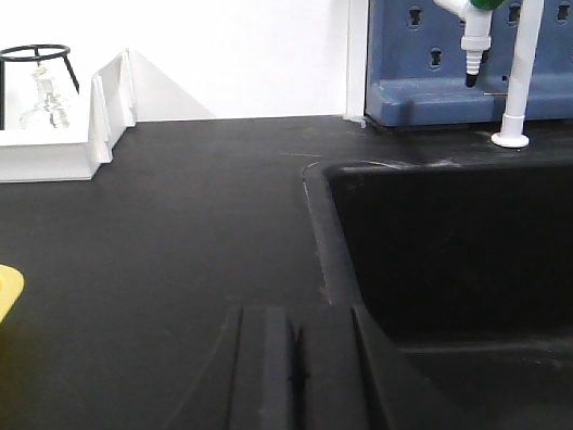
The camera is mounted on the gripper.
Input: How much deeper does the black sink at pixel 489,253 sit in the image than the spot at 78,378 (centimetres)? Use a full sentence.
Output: The extra depth of the black sink at pixel 489,253 over the spot at 78,378 is 34.9 centimeters.
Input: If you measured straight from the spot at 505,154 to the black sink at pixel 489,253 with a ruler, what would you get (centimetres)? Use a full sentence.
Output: The actual distance between the spot at 505,154 and the black sink at pixel 489,253 is close to 13.0 centimeters.
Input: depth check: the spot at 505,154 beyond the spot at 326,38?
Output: no
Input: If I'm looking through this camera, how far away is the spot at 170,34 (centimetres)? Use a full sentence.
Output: The camera is separated from the spot at 170,34 by 76.2 centimeters.
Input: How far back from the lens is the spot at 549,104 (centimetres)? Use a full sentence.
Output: The estimated depth of the spot at 549,104 from the camera is 72.4 centimeters.
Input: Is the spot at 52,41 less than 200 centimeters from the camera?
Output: yes
